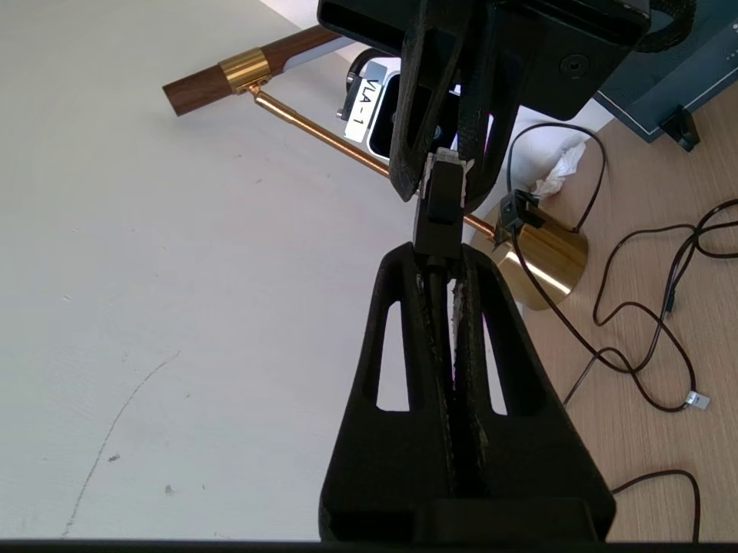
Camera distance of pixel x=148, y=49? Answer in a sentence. From the lens, pixel x=148, y=49 is about 62.8 centimeters away.
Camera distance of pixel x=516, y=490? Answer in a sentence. From the lens, pixel x=516, y=490 is about 7.0 centimeters away.
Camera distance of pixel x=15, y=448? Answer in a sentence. From the lens, pixel x=15, y=448 is about 37.2 centimeters away.
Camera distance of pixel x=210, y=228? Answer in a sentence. From the lens, pixel x=210, y=228 is about 53.9 centimeters away.
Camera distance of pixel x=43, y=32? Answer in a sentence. From the lens, pixel x=43, y=32 is about 57.2 centimeters away.
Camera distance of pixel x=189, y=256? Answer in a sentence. From the lens, pixel x=189, y=256 is about 51.1 centimeters away.
